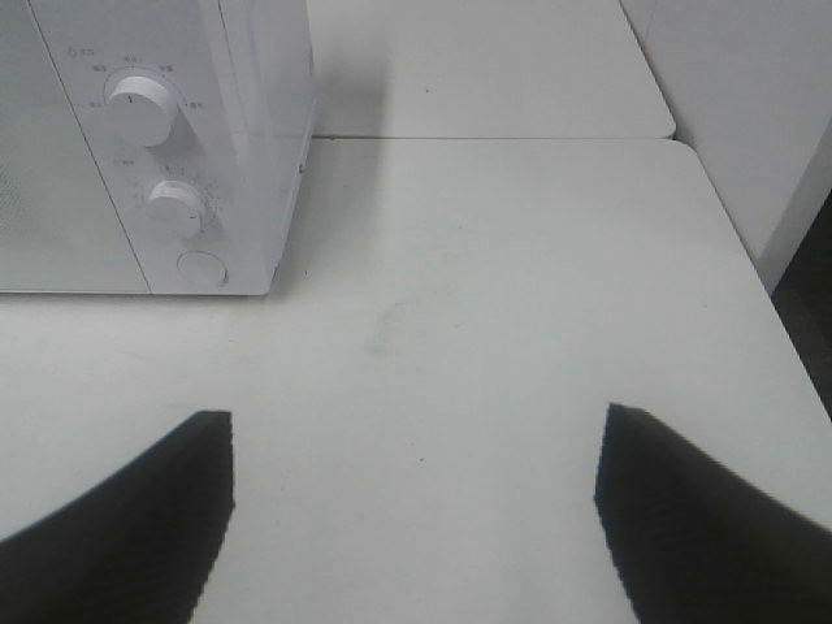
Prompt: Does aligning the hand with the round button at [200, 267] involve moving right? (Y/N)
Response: N.

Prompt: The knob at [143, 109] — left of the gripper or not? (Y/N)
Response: Y.

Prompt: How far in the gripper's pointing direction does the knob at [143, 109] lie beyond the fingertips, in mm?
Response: About 288 mm.

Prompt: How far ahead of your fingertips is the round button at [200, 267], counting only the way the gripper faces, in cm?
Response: About 36 cm.

